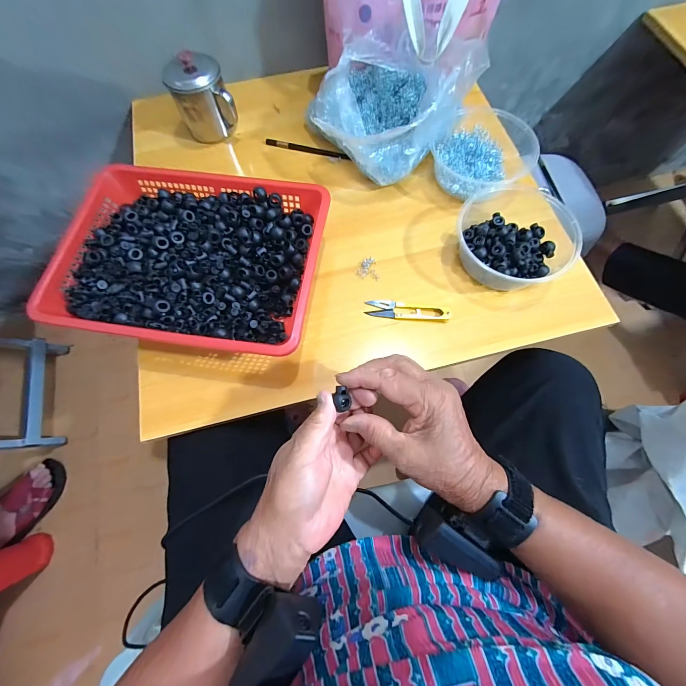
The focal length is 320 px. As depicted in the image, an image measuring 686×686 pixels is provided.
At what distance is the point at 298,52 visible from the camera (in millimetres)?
600

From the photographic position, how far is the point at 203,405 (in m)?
0.381

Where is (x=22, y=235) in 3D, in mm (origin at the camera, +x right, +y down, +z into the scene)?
(-841, -283, 850)

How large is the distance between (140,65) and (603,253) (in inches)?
43.91

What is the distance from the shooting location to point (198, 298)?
0.365 meters

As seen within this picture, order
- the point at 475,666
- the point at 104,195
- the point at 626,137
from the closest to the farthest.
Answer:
the point at 475,666, the point at 104,195, the point at 626,137

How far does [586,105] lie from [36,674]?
1.742m

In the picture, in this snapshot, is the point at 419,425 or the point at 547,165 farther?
the point at 547,165

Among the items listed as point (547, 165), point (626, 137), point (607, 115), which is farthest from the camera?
point (626, 137)

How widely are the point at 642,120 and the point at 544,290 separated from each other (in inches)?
34.90

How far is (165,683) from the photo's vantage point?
210 mm

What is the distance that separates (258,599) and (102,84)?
79.5 cm

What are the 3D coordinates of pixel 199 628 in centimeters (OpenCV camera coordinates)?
(-9.7, 19.3, 21.9)

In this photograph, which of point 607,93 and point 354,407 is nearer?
point 354,407

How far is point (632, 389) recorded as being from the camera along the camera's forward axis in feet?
2.875

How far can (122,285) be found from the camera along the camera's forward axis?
14.29 inches

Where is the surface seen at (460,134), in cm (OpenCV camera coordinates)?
(17.5, -31.2, 48.4)

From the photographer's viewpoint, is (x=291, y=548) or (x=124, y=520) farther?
(x=124, y=520)

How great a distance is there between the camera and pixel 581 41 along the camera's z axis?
65.6cm

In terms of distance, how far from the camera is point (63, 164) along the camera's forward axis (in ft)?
2.142

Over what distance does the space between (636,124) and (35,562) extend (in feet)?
6.061

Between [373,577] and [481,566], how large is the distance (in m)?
0.090

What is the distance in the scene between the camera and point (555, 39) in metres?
0.652
